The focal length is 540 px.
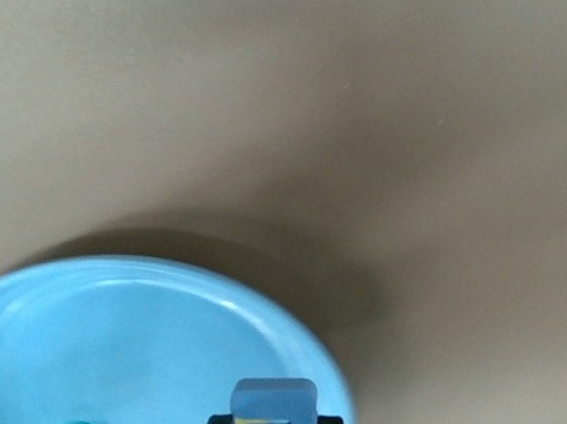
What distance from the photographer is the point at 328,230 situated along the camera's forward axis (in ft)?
0.756

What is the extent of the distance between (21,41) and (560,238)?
9.01 inches

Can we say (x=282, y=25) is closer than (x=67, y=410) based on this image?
Yes

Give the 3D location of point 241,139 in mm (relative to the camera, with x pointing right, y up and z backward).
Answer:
(-16, 28, -214)

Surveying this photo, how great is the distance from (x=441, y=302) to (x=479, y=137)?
0.079 metres

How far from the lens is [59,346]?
252 millimetres

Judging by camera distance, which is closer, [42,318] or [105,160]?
[105,160]

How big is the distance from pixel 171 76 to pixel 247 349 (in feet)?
0.411

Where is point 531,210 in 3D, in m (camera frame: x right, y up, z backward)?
(0.106, 0.001, -0.226)

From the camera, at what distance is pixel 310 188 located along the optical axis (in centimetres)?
22.2

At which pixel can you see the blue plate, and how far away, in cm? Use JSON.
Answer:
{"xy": [136, 347], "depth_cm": 25.2}

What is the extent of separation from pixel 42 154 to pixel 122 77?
46 mm

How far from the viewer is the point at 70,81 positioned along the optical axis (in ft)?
0.673

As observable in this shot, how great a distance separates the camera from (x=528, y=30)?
19.6 centimetres

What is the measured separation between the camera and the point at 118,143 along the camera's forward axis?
21.5cm

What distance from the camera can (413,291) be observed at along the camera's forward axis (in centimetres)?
24.4

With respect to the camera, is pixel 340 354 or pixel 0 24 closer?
pixel 0 24

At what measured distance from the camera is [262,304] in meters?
0.215
